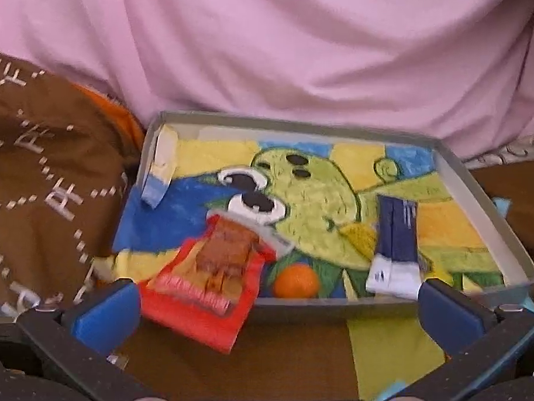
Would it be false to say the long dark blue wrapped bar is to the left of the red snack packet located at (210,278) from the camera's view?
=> Yes.
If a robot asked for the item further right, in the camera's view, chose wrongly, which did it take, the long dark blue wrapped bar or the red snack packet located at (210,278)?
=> The red snack packet.
